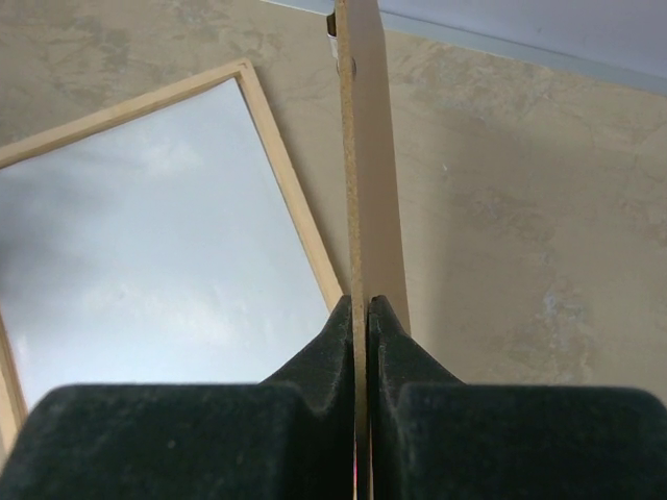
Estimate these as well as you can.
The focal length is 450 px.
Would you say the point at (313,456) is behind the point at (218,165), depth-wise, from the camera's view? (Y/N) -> N
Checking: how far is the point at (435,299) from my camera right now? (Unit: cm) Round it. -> 44 cm
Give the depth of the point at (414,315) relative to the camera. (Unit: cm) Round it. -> 44 cm
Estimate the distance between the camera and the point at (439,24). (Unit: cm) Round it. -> 50 cm
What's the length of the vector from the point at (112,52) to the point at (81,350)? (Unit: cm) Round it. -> 32 cm
